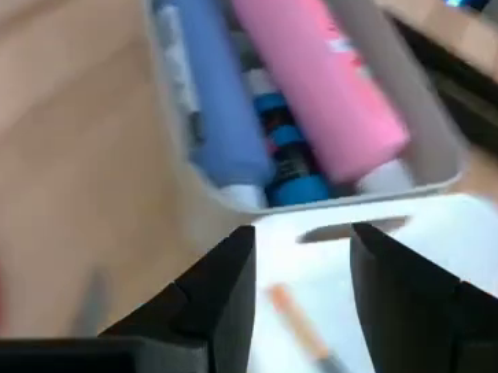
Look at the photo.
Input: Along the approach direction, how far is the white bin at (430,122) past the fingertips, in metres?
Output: 0.137 metres
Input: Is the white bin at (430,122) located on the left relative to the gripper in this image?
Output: no
